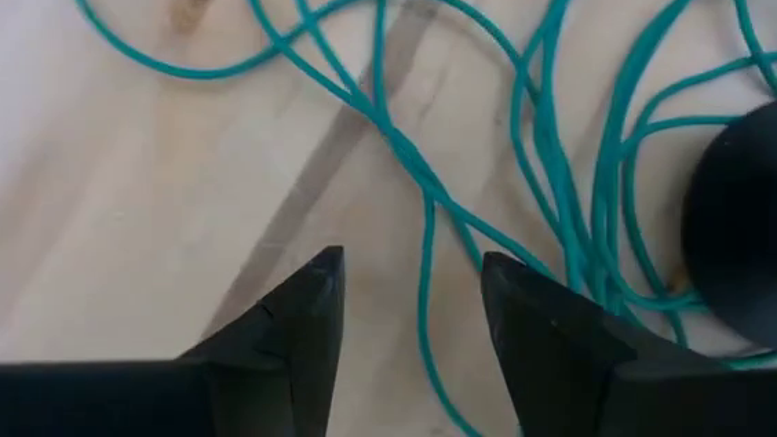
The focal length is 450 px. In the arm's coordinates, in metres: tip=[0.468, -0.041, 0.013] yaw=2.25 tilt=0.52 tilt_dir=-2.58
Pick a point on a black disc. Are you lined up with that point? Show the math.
Black disc: pixel (747, 222)
Spot straight below the gripper: (411, 266)
Error right in the image ≈ 0.074 m
Error up in the image ≈ 0.010 m
Image right, in the arm's axes = (cos(yaw), sin(yaw)) = (cos(2.25), sin(2.25)) = (-0.628, 0.778)
Image up, in the arm's axes = (-sin(yaw), cos(yaw)) = (-0.778, -0.628)
Move = error right × image right + error up × image up = 0.074 × (-0.628, 0.778) + 0.010 × (-0.778, -0.628) = (-0.054, 0.051) m
New position = tip + move = (0.468, -0.041) + (-0.054, 0.051) = (0.414, 0.010) m
Length of the move = √((-0.054)² + 0.051²) = 0.074 m
Lined up (within 0.02 m)? 0.074 ≥ 0.02, so no
